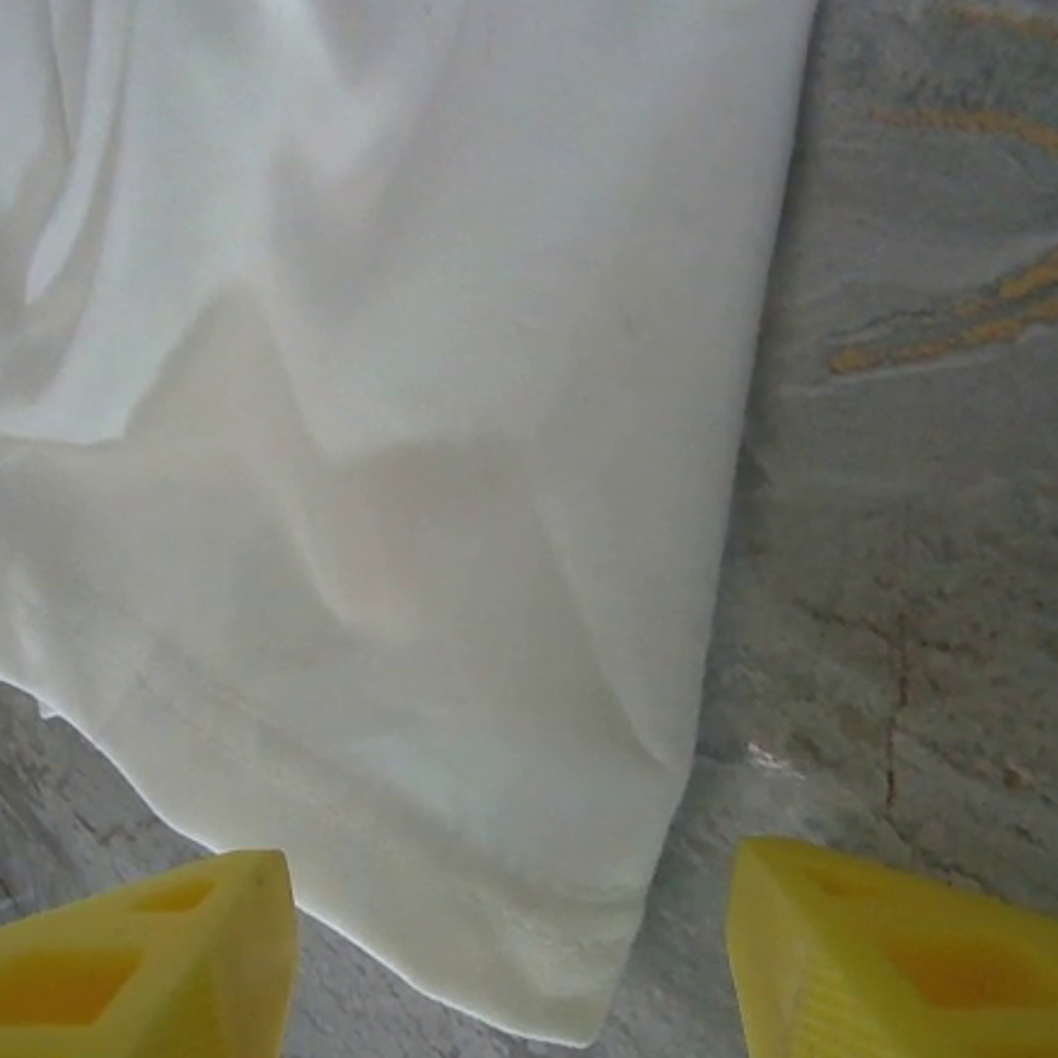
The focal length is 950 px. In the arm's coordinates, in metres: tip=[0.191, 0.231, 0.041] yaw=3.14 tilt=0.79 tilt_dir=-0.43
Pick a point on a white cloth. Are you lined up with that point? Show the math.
White cloth: pixel (329, 278)
Where the gripper would land if lowered straight down: (637, 815)
Offset right in the image ≈ -0.043 m
Offset up in the image ≈ 0.064 m
Image right, in the arm's axes = (cos(yaw), sin(yaw)) = (cos(3.14), sin(3.14)) = (-1.000, 0.002)
Image up, in the arm's axes = (-sin(yaw), cos(yaw)) = (-0.002, -1.000)
Move = offset right × image right + offset up × image up = -0.043 × (-1.000, 0.002) + 0.064 × (-0.002, -1.000) = (0.043, -0.064) m
Target = tip + move = (0.191, 0.231) + (0.043, -0.064) = (0.234, 0.167) m
Distance to move = √(0.043² + (-0.064)²) = 0.077 m
Lined up (within 0.02 m)? 0.077 ≥ 0.02, so no
